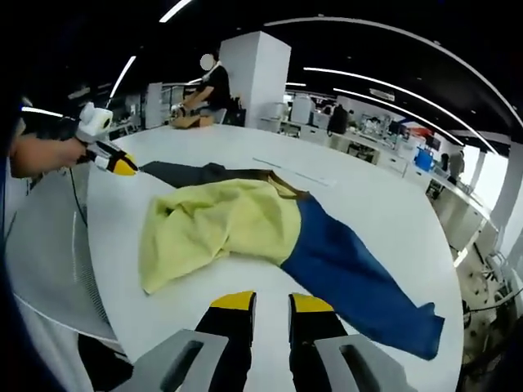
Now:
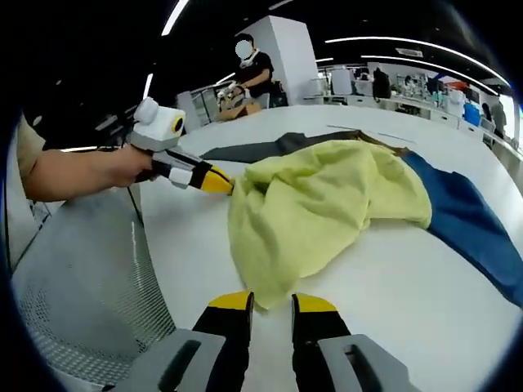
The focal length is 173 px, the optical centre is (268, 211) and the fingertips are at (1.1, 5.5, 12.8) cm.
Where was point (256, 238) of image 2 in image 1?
[151, 249]
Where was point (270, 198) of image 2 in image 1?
[167, 221]
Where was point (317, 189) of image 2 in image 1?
[195, 222]
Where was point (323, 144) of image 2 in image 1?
[230, 181]
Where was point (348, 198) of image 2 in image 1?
[211, 233]
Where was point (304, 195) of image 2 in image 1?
[191, 224]
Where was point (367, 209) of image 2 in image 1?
[224, 244]
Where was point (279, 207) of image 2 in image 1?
[169, 230]
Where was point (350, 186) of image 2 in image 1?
[216, 223]
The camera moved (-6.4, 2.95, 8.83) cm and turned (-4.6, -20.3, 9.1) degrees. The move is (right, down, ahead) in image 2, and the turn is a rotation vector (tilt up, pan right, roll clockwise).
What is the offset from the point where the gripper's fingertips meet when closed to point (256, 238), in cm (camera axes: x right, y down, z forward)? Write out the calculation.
In image 1: (151, 249)
Lens distortion: too large to triangulate
Depth ≈ 15.6 cm
Right of the camera = (x − centre x) × depth ÷ focal length = (256 − 268) × 15.6 ÷ 173 = -1.1 cm
Down from the camera = (y − centre y) × depth ÷ focal length = (238 − 211) × 15.6 ÷ 173 = 2.4 cm
From the fingertips = (right, down, depth) − fingertips = (-1.1, 2.4, 15.6) − (1.1, 5.5, 12.8) = (-2.2, -3.1, 2.8) cm
Would the fingertips close on that exact spot? no
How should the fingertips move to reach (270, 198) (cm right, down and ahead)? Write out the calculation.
In image 1: (167, 221)
Lens distortion: too large to triangulate
Depth ≈ 17.5 cm
Right of the camera = (x − centre x) × depth ÷ focal length = (270 − 268) × 17.5 ÷ 173 = 0.2 cm
Down from the camera = (y − centre y) × depth ÷ focal length = (198 − 211) × 17.5 ÷ 173 = -1.3 cm
From the fingertips = (right, down, depth) − fingertips = (0.2, -1.3, 17.5) − (1.1, 5.5, 12.8) = (-0.9, -6.8, 4.7) cm
Would the fingertips close on that exact spot? no
